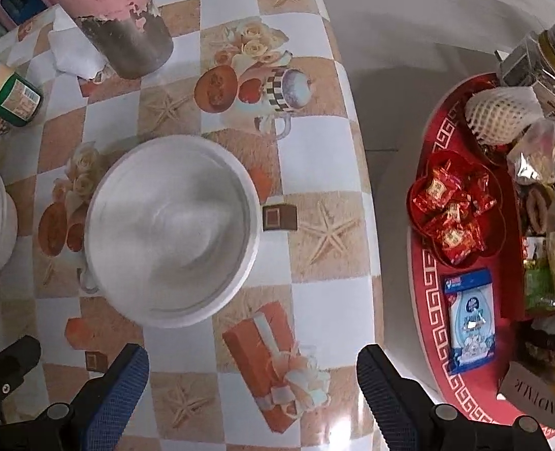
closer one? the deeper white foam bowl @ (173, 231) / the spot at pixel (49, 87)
deeper white foam bowl @ (173, 231)
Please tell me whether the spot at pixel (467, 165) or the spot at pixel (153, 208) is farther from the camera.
spot at pixel (467, 165)
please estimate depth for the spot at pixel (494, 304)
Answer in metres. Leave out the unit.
0.397
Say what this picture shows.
A robot gripper's view looks down on a white round dish on a patterned tablecloth, with a red tray of small items to the right.
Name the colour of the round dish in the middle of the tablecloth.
The dish is white.
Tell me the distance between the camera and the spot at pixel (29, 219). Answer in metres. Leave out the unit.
0.245
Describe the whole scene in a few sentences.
A white round dish sits on a tablecloth printed with checks, starfish and gift-like shapes. To the right, a red tray with a patterned rim holds shiny red wrapped items, a blue and white packet and other small things. Dark gripper fingers show along the bottom edge, and parts of other containers show at the upper left.
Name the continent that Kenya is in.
Africa
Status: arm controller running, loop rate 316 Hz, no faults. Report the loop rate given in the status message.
The loop rate is 316 Hz.
